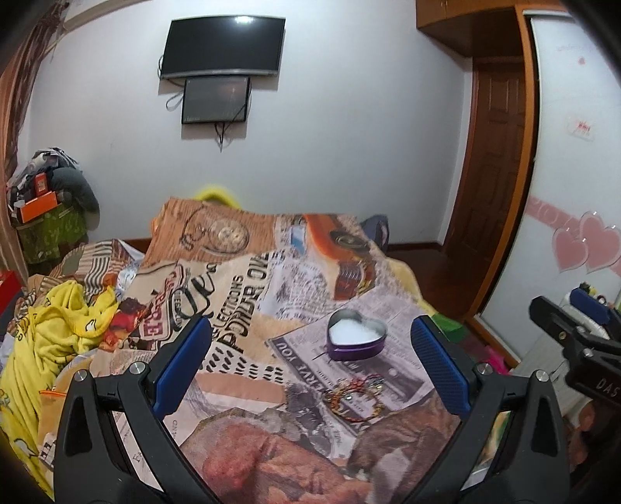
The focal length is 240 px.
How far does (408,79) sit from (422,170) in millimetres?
781

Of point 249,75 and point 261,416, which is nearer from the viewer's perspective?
point 261,416

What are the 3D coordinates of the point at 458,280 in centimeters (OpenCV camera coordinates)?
(123.8, 25.9, 172.8)

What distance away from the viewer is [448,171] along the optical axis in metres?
1.866

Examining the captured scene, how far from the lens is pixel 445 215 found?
206.9 centimetres

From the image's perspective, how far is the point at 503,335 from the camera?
940 millimetres

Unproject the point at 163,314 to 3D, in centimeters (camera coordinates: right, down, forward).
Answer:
(-26.7, 11.7, 36.2)

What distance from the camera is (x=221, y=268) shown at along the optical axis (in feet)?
1.571

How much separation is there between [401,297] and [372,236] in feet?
3.748

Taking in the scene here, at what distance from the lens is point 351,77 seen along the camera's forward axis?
128.4 centimetres

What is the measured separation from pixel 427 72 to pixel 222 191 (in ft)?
6.079

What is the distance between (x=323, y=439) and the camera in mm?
195

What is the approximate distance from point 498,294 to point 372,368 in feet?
3.861

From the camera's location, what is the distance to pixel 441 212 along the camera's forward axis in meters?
2.057

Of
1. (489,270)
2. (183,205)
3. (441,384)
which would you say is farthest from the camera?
(489,270)

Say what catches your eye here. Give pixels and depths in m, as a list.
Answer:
- bed cover [241, 287]: 0.463 m
- purple heart-shaped tin [356, 340]: 0.355 m

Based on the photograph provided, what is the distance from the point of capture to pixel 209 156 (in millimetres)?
1290

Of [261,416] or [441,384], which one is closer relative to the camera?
[441,384]
